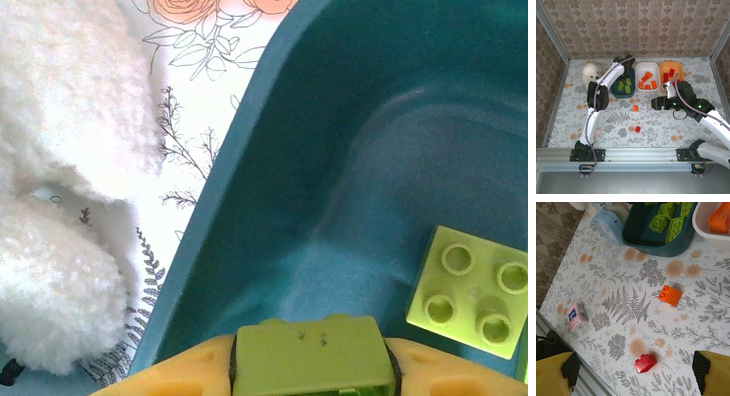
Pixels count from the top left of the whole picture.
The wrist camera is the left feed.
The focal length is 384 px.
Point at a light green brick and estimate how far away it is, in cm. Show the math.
Location: (312, 363)
Edges: (231, 385), (400, 385)
Size in pixels = 400 − 231 = 169 px
Actual size ≈ 3.2 cm
Depth = focal length × actual size / size in pixels = 384 × 3.2 / 169 = 7.3 cm
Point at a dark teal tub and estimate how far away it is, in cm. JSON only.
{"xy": [432, 161], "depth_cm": 13.3}
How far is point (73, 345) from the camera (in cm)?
13.7
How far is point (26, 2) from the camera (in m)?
0.106
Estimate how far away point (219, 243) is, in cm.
9.5
